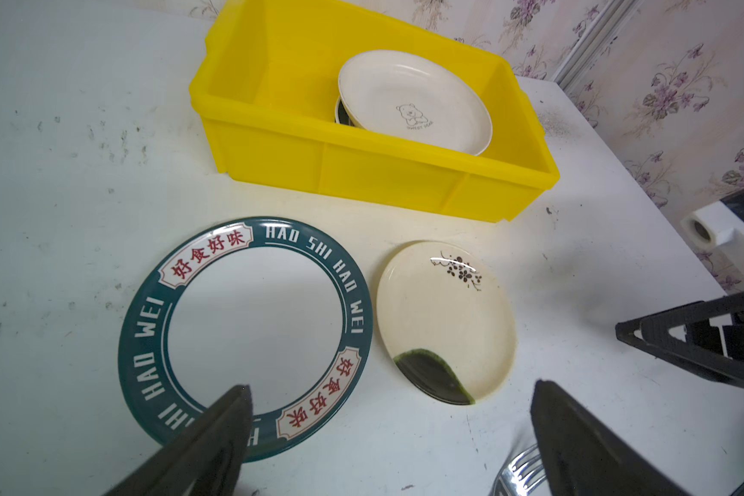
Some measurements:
sideways offset of the cream bear plate at [412, 97] from fingertips = Right: 2.9 centimeters.
camera range to the cream bear plate at [412, 97] = 39.8 centimeters.
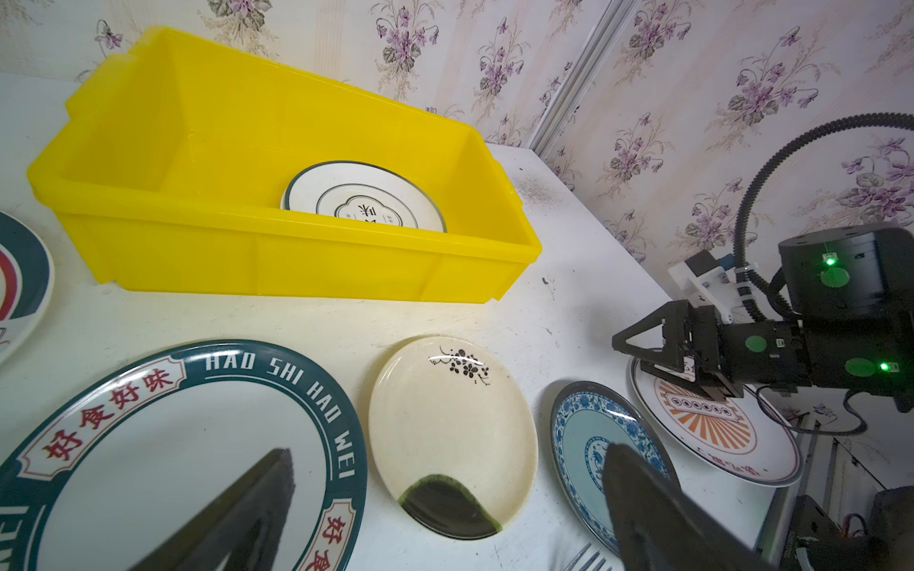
sideways offset of the teal-rimmed lettered plate at [148, 446] from fingertips = Left: 18.0 centimeters.
camera range to the teal-rimmed lettered plate at [148, 446] = 19.3 centimeters.
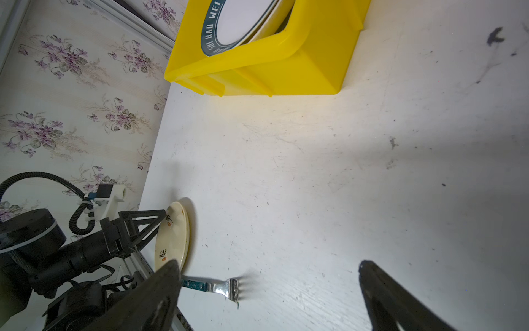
sideways offset of the yellow bin at [286, 72] from fingertips = Right: 2.1 centimeters.
camera range to the yellow bin at [286, 72] = 18.6 centimeters.
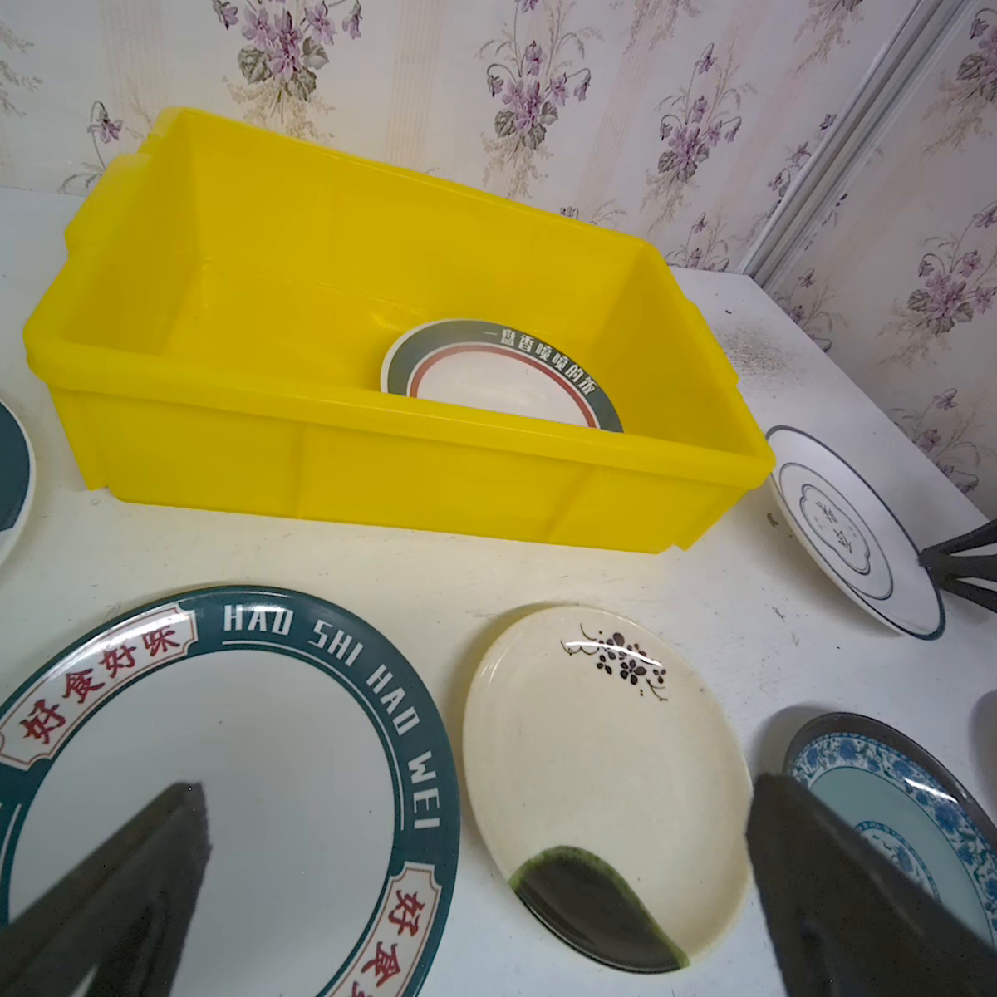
sideways offset of the plastic bin at [386, 483] from fingertips = Left: 4.7 centimeters.
camera range to the plastic bin at [386, 483] = 29.2 centimeters.
